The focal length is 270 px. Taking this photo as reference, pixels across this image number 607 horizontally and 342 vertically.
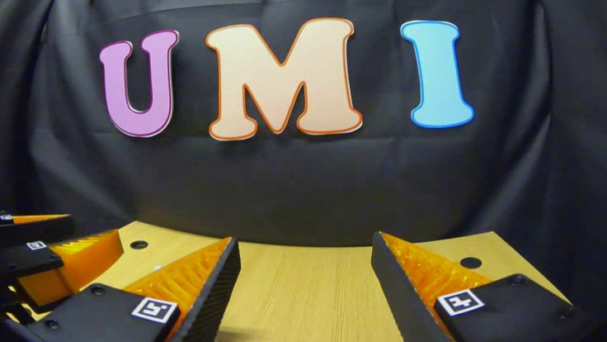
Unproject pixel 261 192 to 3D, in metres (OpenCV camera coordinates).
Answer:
(-0.106, 0.063, 0.672)

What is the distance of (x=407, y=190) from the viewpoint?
0.636 meters

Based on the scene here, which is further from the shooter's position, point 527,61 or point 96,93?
point 96,93

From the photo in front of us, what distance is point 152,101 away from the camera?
629 mm

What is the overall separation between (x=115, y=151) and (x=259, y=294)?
2.020 feet

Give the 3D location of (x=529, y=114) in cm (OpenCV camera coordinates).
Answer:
(62.2, -13.8, 51.2)

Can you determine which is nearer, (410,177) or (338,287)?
(338,287)

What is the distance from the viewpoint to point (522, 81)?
0.490 meters

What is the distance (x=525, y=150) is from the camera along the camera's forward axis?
1.816ft

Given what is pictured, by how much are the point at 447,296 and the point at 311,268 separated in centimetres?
55.1

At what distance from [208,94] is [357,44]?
1.312ft

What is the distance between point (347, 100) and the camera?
1.903 ft

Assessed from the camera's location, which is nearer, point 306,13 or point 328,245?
point 306,13

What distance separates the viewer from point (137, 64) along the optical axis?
600 mm

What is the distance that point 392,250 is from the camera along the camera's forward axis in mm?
125

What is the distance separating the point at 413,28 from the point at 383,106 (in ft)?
0.780

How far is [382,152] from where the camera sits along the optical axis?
2.005 ft

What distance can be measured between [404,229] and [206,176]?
556 mm

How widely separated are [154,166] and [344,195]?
0.541 meters

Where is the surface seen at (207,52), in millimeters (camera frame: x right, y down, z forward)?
(-252, -335, 583)

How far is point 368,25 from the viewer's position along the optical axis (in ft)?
1.732
